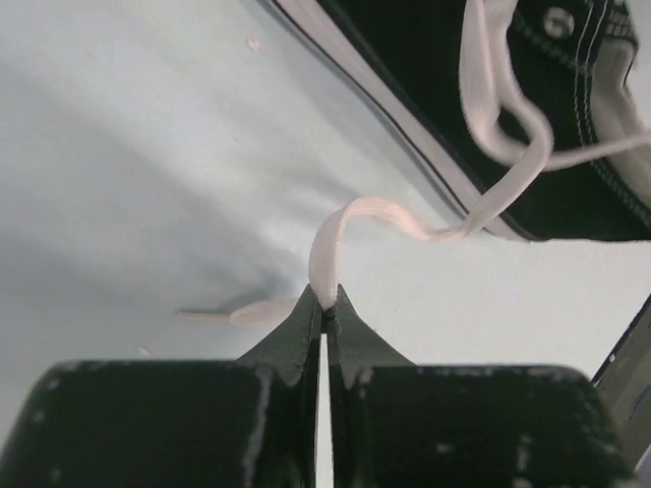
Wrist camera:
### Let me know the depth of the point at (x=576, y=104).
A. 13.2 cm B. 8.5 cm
A. 13.2 cm

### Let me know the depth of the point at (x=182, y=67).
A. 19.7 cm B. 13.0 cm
B. 13.0 cm

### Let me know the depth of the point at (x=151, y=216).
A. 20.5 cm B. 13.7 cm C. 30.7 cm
B. 13.7 cm

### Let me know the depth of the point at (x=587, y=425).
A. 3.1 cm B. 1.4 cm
A. 3.1 cm

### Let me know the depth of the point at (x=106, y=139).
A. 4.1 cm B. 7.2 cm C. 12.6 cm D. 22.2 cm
C. 12.6 cm

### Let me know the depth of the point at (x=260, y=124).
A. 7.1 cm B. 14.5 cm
B. 14.5 cm

